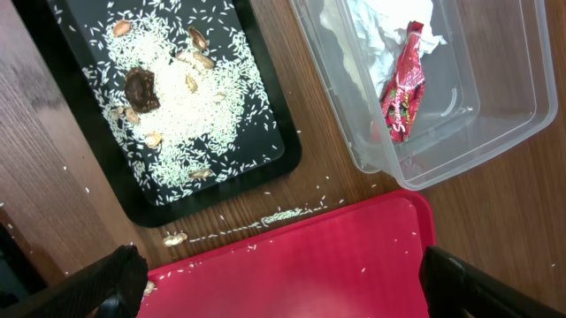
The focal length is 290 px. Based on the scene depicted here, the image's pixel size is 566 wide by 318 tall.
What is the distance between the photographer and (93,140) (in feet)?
0.891

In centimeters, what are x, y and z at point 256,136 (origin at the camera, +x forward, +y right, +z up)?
(33.0, -3.0, 2.7)

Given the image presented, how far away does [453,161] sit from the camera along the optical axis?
0.277m

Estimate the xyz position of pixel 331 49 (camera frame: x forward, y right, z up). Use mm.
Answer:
(322, 54, 125)

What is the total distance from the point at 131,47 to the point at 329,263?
0.341 m

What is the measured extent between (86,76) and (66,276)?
0.721 feet

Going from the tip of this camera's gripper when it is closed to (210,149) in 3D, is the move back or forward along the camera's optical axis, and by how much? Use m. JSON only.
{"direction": "forward", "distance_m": 0.226}

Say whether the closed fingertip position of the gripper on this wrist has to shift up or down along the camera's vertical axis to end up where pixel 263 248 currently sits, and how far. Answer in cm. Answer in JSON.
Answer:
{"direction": "down", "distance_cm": 7.6}

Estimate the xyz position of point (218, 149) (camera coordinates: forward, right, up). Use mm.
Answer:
(323, -72, 11)

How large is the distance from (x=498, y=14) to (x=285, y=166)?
28.1 centimetres

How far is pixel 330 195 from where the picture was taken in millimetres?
363

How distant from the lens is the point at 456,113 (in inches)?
14.68

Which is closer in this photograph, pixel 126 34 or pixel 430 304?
pixel 430 304

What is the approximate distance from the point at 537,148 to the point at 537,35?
224 millimetres

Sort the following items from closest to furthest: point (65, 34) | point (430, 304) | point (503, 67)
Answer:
point (430, 304)
point (65, 34)
point (503, 67)

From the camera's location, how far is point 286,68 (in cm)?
32.5

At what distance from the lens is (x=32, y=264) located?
294mm

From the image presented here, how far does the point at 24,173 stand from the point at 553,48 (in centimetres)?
66.9

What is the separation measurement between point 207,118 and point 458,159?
10.26 inches

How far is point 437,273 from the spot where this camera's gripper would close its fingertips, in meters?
0.048

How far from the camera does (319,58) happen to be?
0.329m

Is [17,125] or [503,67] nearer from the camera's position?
[17,125]

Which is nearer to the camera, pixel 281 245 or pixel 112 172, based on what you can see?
pixel 112 172

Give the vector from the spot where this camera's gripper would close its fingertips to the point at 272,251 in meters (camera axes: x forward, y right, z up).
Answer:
(0.261, -0.012, -0.080)

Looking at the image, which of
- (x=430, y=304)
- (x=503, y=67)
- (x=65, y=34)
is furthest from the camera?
(x=503, y=67)

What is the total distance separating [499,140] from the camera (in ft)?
0.926

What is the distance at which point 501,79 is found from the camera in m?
0.322
